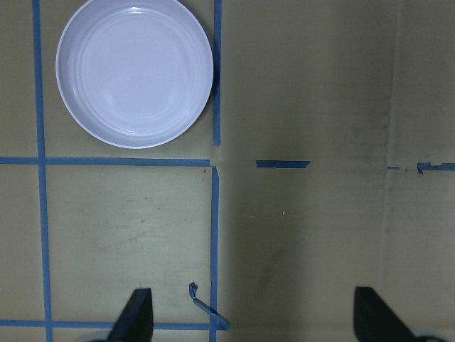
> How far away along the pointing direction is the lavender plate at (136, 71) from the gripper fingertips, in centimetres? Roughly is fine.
About 30 cm
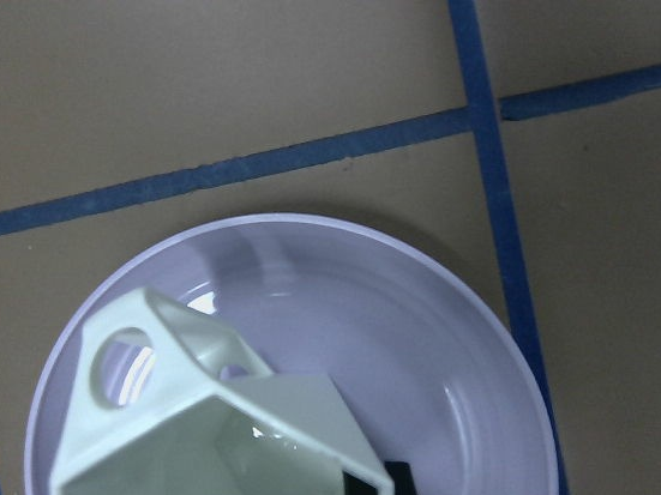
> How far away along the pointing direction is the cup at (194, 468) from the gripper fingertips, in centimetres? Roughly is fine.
About 3 cm
